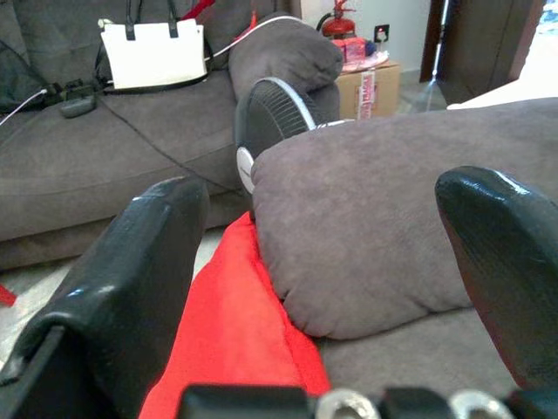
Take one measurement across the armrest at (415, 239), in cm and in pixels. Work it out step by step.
Real span ≈ 25.8 cm
Opposite edges: (401, 116), (424, 315)
Span in the image = √((424 − 401)² + (315 − 116)²) = 200 px
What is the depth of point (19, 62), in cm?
116.3
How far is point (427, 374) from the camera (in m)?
0.34
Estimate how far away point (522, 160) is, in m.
0.41
